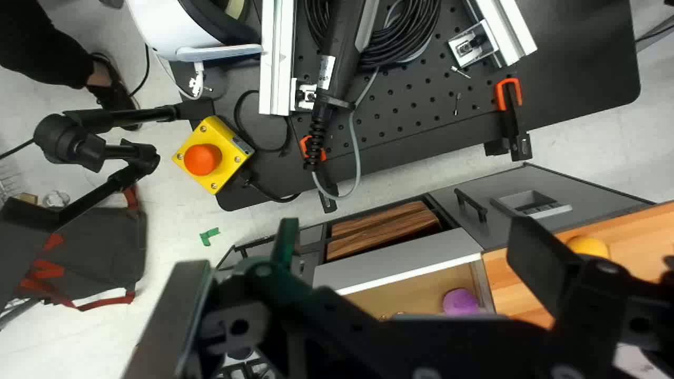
Input: Which sits in front relative to the camera, the purple toy at <459, 301> or pixel <335, 237>?
Output: The purple toy at <459, 301> is closer.
Input: From the camera's point of view, is pixel <22, 263> or pixel <423, 84> farther away?
Output: Pixel <423, 84> lies farther out.
Input: depth from camera for pixel <374, 255>
[cm]
Output: 92.4 centimetres or so.
Input: How far are the purple toy at <459, 301> and pixel <423, 84> from each other, in cm?
Output: About 47.6 centimetres apart.
Input: Give the depth of pixel <417, 358> relative to the camera. [cm]
Output: Approximately 7.3 centimetres.
Input: When you look at this picture and think about how far things are from the camera, which would you say is nearer, pixel <191, 82> or pixel <114, 313>?
Output: That's pixel <191, 82>.
Input: Find the real distance, not the image one, between pixel <114, 313> and pixel <191, 82>. [cm]
Output: Straight line: 128.0 centimetres.
